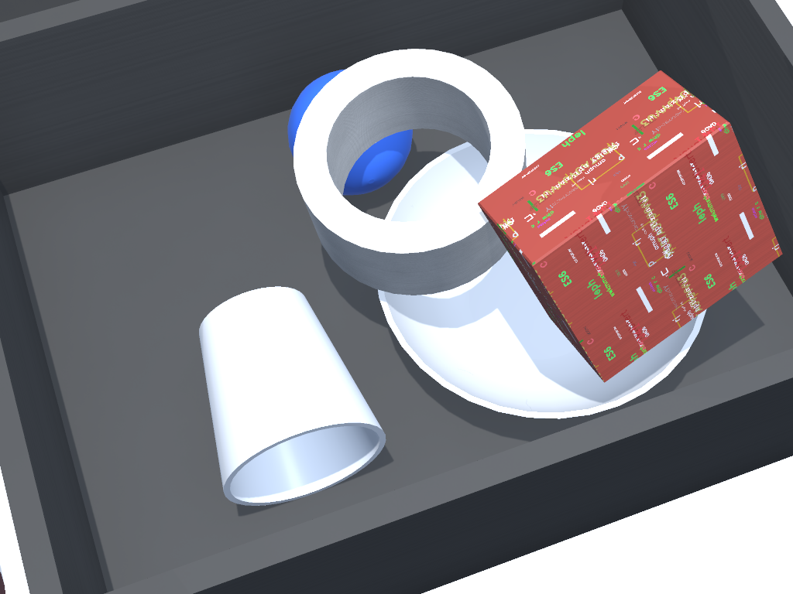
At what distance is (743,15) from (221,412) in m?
0.317

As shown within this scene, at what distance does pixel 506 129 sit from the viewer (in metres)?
0.574

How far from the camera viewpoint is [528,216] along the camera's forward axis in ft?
1.735

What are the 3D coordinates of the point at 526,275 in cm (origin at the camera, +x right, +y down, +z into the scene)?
(5.9, -1.0, 56.8)

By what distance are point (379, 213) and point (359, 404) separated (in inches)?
6.01

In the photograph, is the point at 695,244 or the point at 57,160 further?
the point at 57,160

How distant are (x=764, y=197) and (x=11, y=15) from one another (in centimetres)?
44.9

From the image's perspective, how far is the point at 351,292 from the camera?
26.16 inches

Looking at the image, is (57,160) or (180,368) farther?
(57,160)

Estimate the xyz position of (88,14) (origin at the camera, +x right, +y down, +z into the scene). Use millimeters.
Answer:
(-148, -137, 606)

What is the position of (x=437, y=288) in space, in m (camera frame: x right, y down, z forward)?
(0.020, -0.004, 0.594)

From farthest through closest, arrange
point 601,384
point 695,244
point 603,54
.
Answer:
point 603,54 → point 601,384 → point 695,244

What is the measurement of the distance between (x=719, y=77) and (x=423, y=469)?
0.258 metres

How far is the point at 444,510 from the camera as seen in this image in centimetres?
49.4

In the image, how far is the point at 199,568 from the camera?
475mm

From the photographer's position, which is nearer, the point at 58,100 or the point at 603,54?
the point at 58,100

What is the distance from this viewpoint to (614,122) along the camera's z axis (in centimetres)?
54.0

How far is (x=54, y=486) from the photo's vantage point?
1.762ft

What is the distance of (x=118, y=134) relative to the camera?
687 mm

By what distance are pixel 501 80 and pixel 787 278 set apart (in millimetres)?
198

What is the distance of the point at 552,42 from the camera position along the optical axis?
0.743 m

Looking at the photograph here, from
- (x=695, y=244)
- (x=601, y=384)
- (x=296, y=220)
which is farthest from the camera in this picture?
(x=296, y=220)

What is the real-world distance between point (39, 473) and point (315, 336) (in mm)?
142
